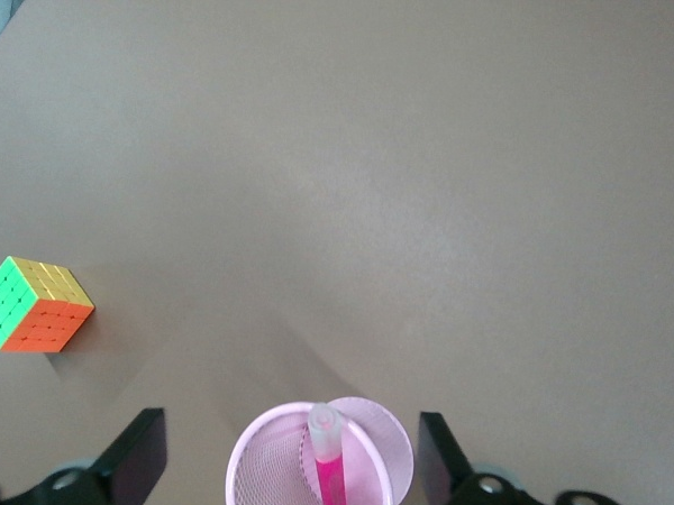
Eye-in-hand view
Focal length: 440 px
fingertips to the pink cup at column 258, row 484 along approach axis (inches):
3
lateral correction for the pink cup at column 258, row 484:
left
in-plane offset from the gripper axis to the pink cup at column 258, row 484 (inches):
left by 1 / down by 3
